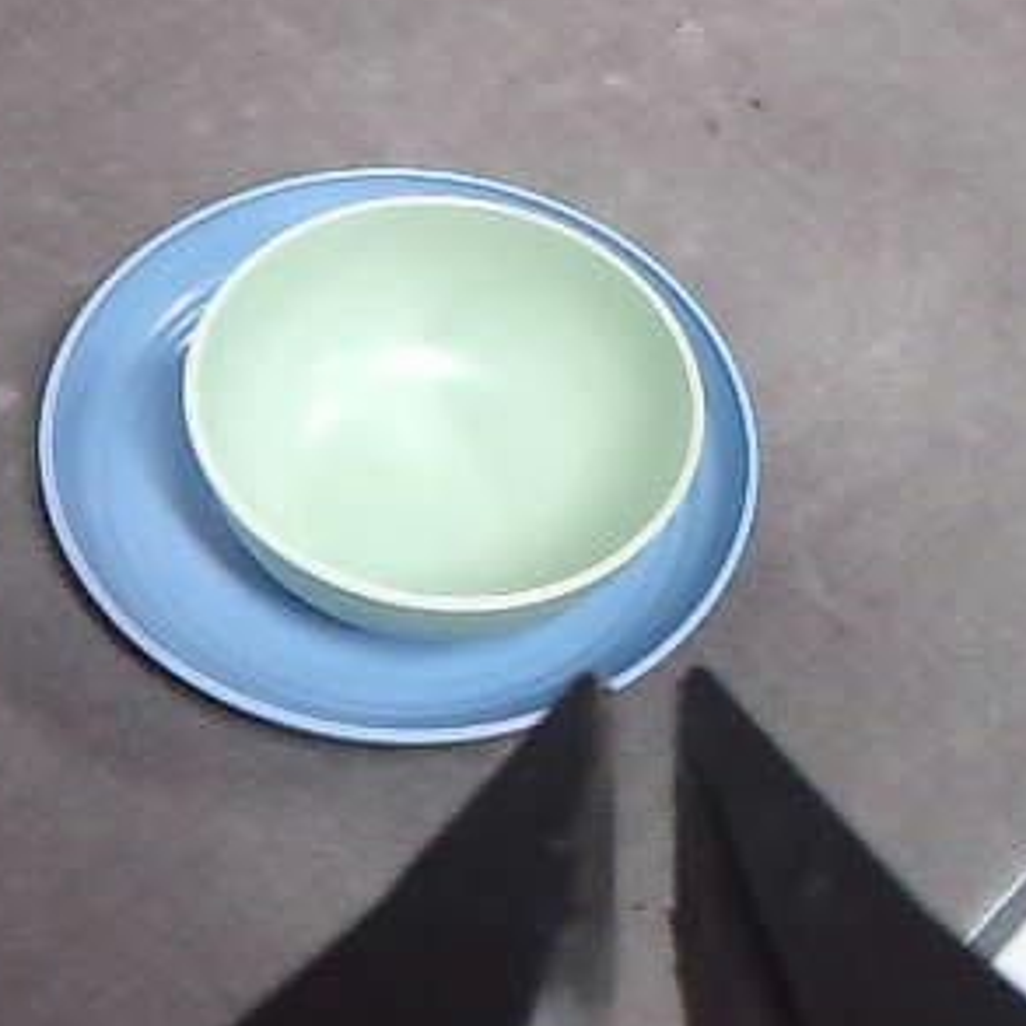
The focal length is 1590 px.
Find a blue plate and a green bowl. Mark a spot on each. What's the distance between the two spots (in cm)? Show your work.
Blue plate: pixel (155, 555), depth ≈ 42.8 cm
Green bowl: pixel (446, 404), depth ≈ 47.8 cm
Gap in the image plane ≈ 8.1 cm
Depth gap = 47.8 - 42.8 = 5.0 cm
Straight-line distance = sqrt(gap in the image plane^2 + depth gap^2) = sqrt(8.1^2 + 5.0^2) = 9.5 cm
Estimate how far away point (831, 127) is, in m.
0.599
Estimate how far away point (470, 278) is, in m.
0.477
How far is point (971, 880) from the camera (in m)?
0.419
